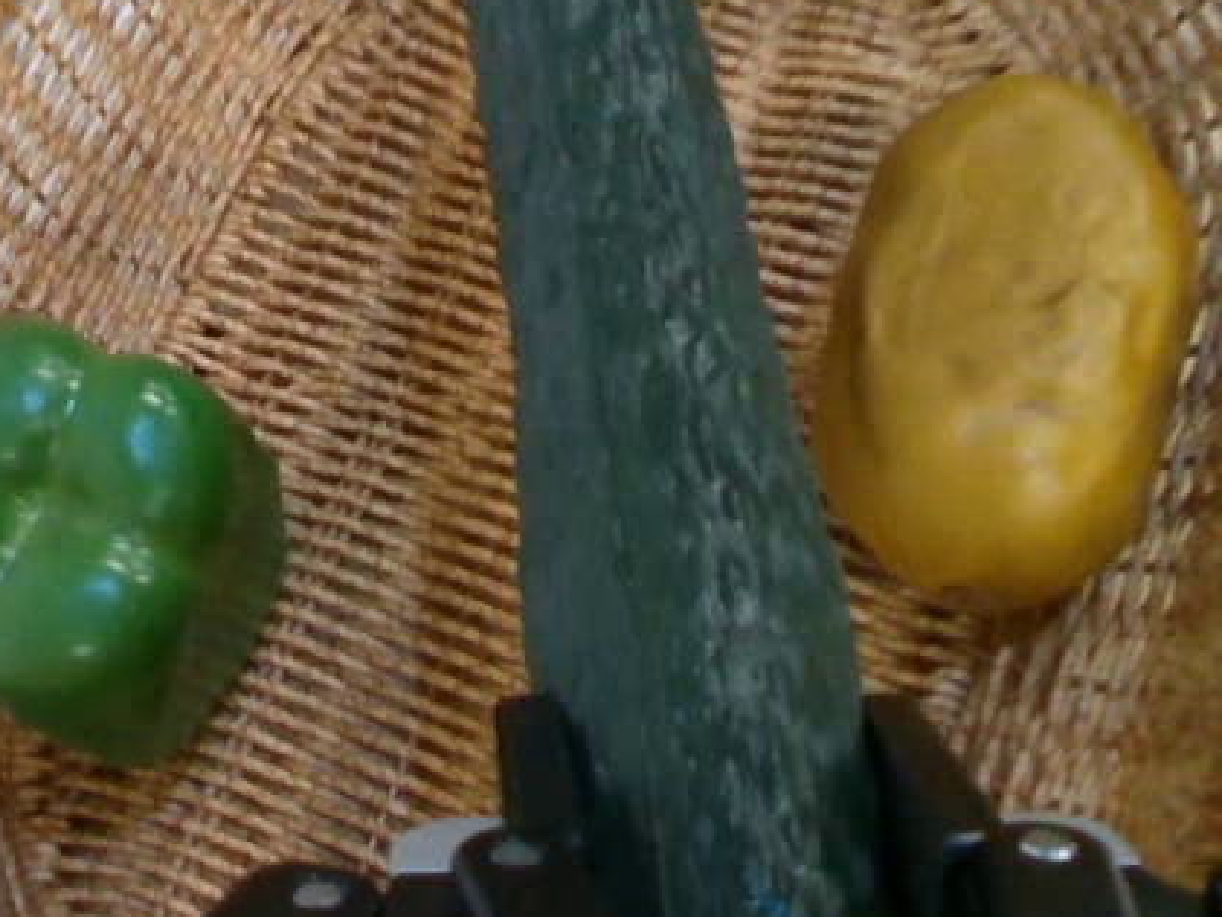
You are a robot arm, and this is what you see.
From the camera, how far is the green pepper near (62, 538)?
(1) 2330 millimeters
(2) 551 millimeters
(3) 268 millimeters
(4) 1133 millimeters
3

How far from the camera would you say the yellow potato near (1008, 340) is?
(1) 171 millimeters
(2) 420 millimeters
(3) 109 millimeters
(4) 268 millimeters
4

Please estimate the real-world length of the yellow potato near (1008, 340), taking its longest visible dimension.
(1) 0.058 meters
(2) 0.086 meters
2

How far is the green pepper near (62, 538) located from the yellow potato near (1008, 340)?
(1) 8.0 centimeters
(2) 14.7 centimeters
2

